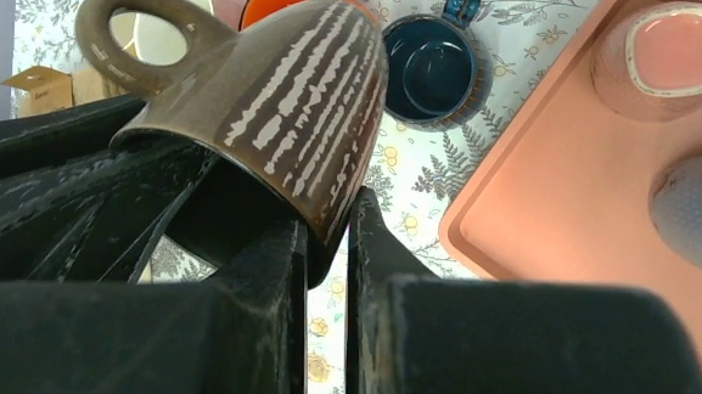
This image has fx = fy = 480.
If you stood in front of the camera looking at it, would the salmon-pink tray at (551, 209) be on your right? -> no
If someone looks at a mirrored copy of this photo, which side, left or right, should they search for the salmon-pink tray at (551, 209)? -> left
